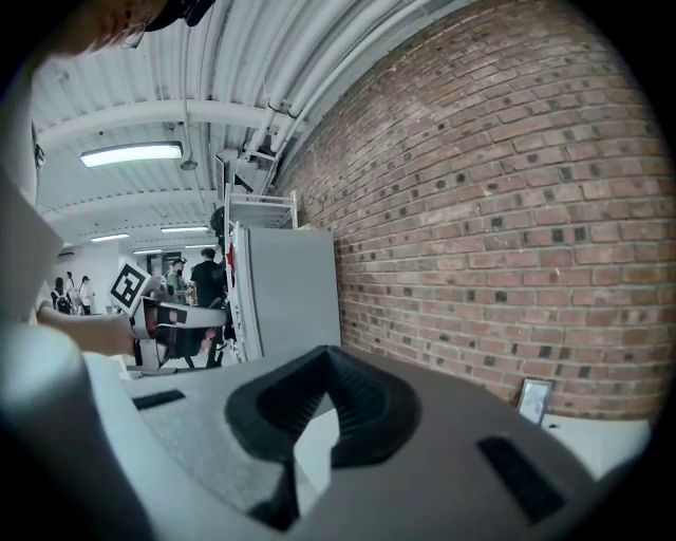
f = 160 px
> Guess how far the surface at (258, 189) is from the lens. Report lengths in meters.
2.120 meters
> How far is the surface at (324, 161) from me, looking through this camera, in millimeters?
1083 millimeters
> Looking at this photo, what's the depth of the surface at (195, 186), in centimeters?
210.2 centimeters
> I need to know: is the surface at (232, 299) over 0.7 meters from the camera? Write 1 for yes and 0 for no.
1
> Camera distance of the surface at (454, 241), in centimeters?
48.9 centimeters
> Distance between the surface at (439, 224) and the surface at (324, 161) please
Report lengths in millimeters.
981 millimeters
